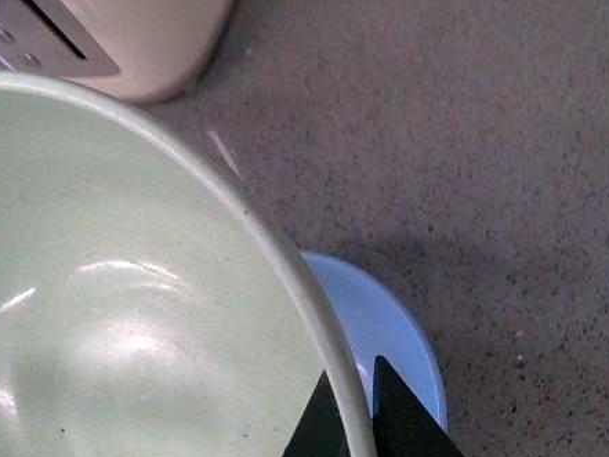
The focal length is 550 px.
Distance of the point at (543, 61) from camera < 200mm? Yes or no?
No
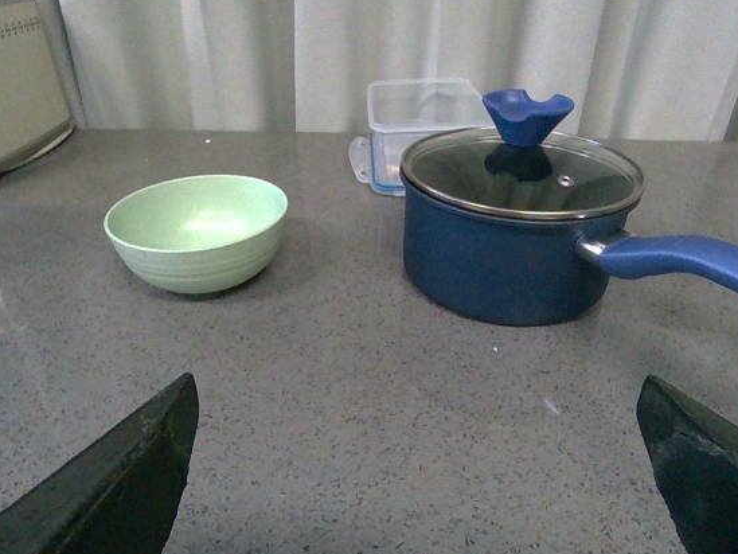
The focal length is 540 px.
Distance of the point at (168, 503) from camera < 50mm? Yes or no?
No
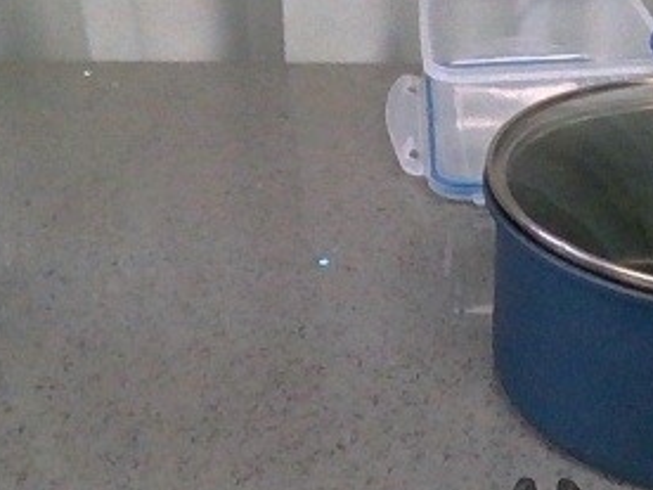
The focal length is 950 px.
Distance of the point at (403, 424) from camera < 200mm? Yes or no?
No
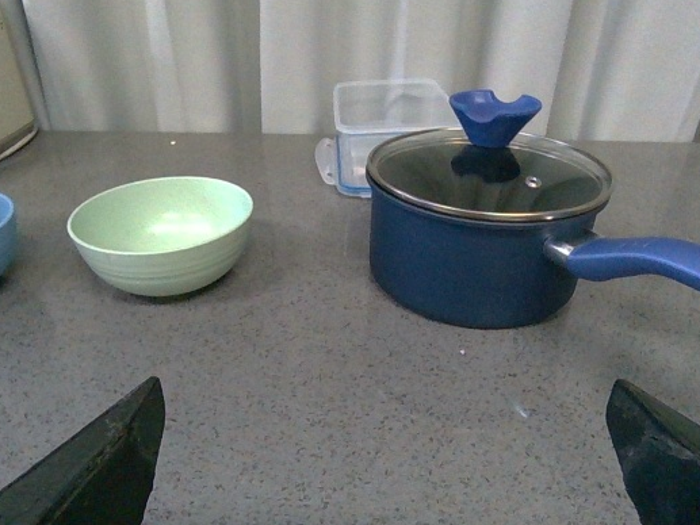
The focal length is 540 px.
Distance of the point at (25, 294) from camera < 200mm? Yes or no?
No
